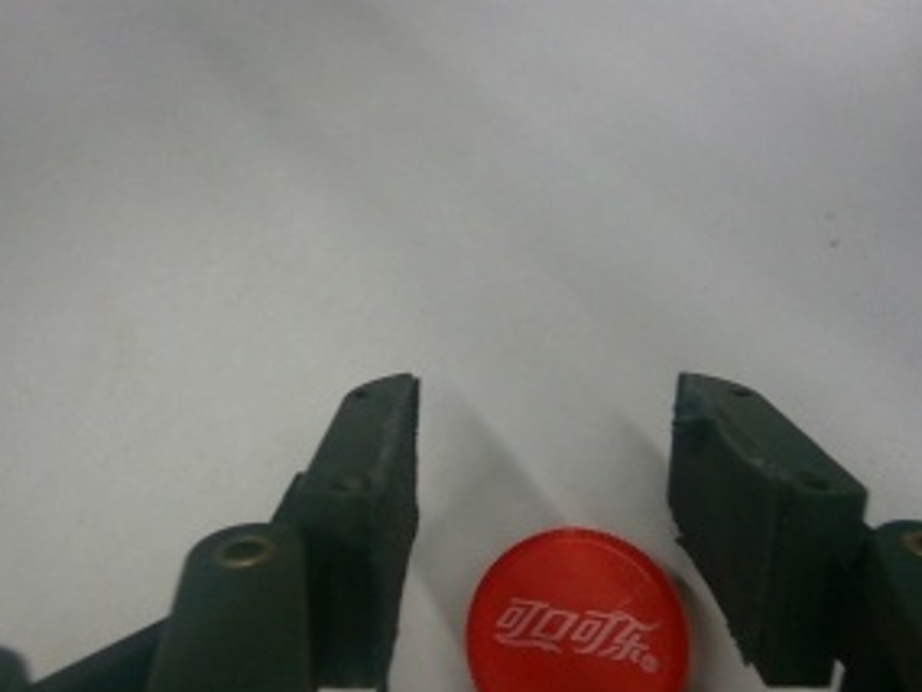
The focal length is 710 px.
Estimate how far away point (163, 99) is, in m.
0.169
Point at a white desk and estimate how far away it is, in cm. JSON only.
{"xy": [121, 209], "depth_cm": 15.4}
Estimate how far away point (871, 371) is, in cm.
11.4
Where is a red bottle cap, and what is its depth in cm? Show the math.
Pixel: (579, 641)
Endpoints: (469, 644), (686, 644)
Size in the image = 686 - 469 = 217 px
True size: about 2.5 cm
Distance = focal length * true size / size in the image = 710 * 2.5 / 217 = 8.2 cm
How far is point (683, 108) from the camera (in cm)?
14.4
